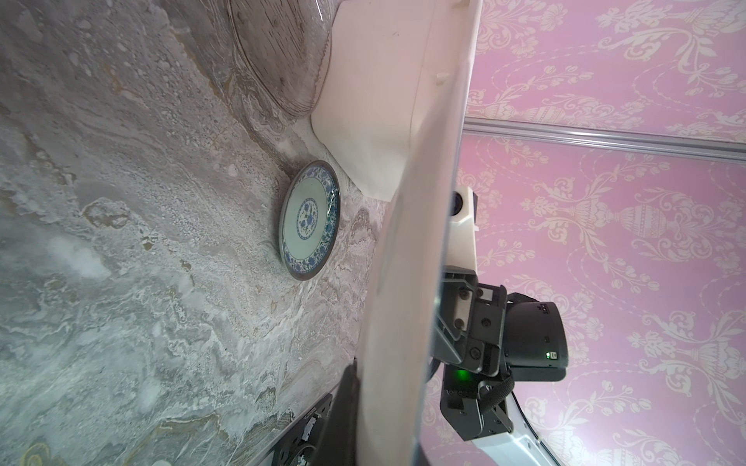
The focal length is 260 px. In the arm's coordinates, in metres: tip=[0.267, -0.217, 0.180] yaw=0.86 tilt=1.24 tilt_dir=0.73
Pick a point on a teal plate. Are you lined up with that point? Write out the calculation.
Teal plate: at (309, 217)
Going straight down, the gripper lands at: (64, 270)
Offset right in the image ≈ 0.222 m
Offset up in the image ≈ -0.095 m (measured parallel to the ground, though from here the point appears above the landing spot)
Image right, in the arm's axes = (cos(yaw), sin(yaw)) = (cos(0.86), sin(0.86)) = (0.652, 0.758)
Image up, in the arm's axes = (-sin(yaw), cos(yaw)) = (-0.758, 0.652)
Move = offset right × image right + offset up × image up = 0.222 × (0.652, 0.758) + (-0.095) × (-0.758, 0.652) = (0.217, 0.106) m
New position = tip + move = (0.267, -0.217) + (0.217, 0.106) = (0.484, -0.111) m
Length of the move = √(0.217² + 0.106²) = 0.242 m
Lined up (within 0.02 m)? 0.242 ≥ 0.02, so no
